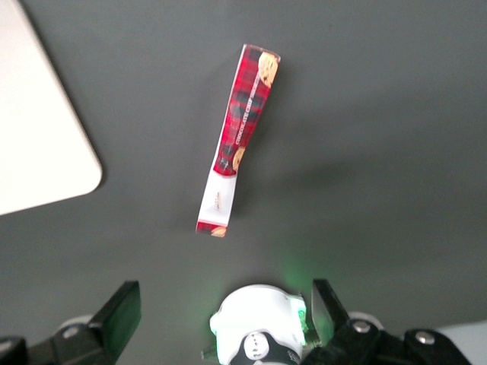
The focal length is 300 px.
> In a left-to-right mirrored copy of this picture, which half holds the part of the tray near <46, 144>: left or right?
right
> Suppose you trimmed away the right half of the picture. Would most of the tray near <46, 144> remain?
yes
